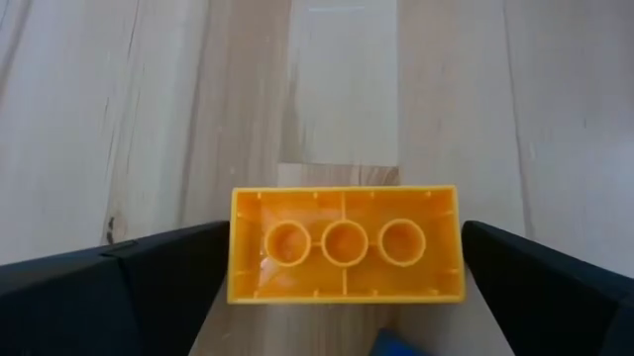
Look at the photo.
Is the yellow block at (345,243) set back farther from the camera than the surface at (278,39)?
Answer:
No
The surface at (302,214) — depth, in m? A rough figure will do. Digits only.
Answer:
0.09
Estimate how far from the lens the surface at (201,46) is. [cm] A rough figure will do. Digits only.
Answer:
12
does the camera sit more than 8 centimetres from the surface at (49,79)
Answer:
Yes
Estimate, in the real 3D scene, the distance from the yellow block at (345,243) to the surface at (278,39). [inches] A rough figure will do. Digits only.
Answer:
3
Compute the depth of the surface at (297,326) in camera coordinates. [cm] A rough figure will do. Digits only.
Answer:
10
